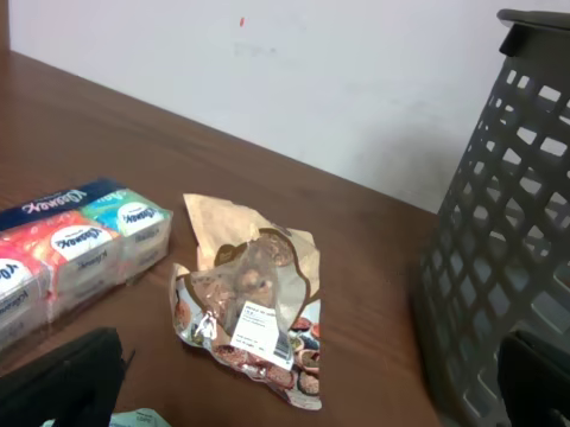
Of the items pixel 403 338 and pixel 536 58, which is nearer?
pixel 536 58

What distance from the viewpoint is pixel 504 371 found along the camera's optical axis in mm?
90

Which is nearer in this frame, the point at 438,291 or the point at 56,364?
the point at 56,364

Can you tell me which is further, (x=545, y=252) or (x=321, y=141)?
(x=321, y=141)

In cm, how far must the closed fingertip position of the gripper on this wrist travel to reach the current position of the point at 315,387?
21.0

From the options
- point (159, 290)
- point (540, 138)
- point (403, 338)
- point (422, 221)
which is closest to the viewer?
point (540, 138)

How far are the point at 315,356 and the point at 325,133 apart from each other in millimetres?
381

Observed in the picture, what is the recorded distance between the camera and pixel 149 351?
0.274m

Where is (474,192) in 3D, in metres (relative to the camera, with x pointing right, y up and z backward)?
(0.156, 0.017, -0.307)

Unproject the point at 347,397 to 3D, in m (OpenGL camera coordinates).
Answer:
(0.047, -0.139, -0.287)

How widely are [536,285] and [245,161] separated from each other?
42.5 centimetres

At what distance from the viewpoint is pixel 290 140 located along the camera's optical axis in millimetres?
615

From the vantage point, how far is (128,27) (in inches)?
23.03

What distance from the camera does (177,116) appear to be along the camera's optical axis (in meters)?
0.631

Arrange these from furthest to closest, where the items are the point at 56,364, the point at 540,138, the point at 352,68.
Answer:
the point at 352,68 → the point at 540,138 → the point at 56,364

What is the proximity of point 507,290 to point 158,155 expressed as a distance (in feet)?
1.398

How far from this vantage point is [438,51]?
509mm

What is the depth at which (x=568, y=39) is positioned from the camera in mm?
215

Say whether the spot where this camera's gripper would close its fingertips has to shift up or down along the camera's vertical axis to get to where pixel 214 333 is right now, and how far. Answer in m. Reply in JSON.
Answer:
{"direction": "down", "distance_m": 0.049}

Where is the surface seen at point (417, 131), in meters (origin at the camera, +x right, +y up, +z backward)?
(0.198, 0.123, -0.564)

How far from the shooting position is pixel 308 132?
0.602m

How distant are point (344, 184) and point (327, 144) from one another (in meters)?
0.069

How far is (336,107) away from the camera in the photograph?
57.4cm

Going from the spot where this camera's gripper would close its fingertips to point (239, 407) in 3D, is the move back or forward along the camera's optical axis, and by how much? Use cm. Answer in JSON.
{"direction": "forward", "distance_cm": 16.3}

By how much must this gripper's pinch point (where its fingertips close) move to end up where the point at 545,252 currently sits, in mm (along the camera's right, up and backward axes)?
(143, 12, -113)

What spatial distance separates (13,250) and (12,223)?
1.12 inches

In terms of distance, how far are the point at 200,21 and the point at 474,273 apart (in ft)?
1.641
